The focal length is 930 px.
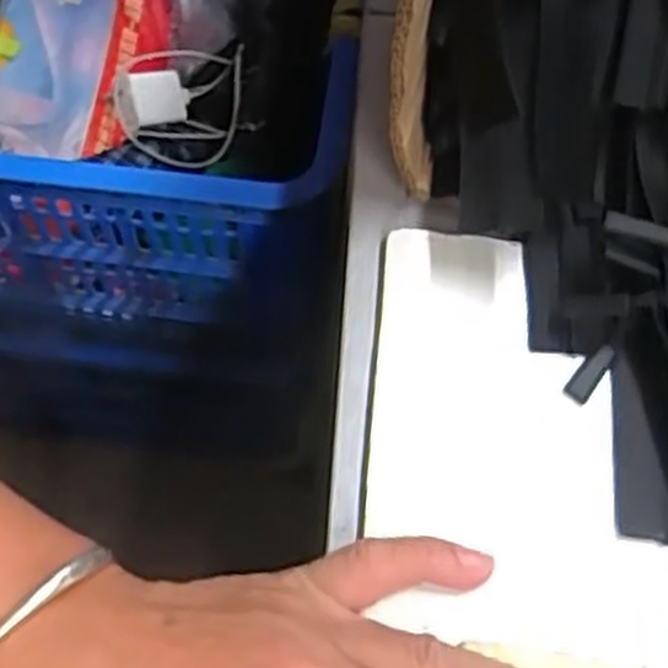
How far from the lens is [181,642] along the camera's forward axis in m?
0.294

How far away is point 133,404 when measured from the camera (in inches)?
37.63

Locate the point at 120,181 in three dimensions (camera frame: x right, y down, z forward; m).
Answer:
(-0.128, -0.092, 0.547)

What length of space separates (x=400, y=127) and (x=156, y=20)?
1.891ft

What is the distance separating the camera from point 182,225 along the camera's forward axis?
614 mm

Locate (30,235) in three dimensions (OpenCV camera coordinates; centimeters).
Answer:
(-21.5, -7.1, 65.0)

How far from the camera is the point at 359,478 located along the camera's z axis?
0.348 metres

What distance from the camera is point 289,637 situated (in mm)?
297

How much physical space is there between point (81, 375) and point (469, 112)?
0.673m

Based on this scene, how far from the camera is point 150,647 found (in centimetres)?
29.3

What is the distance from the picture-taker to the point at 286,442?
0.963 m

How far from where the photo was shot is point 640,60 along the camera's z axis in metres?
0.340

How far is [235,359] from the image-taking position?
841mm

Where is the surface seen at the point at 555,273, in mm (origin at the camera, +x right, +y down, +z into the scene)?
(85, -25, 363)

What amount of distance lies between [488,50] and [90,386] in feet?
2.296
